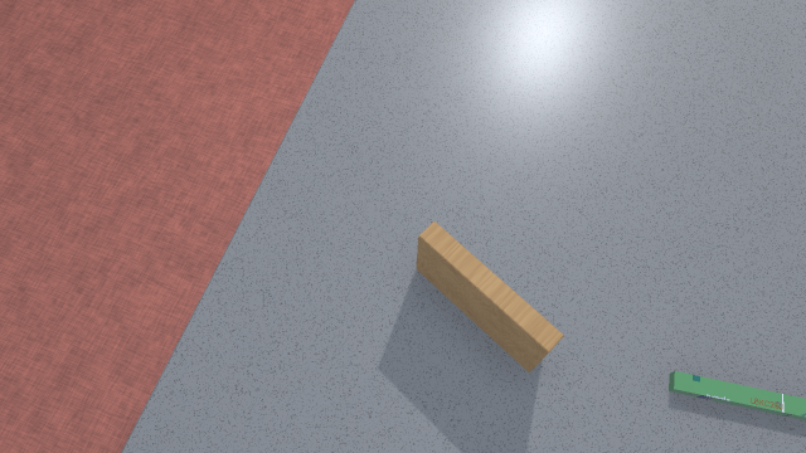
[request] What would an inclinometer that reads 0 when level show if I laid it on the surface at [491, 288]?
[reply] 1°
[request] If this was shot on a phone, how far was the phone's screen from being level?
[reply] 23°
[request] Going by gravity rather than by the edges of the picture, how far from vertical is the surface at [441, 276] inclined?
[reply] 0°
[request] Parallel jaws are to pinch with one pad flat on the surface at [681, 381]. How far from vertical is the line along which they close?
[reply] 0°
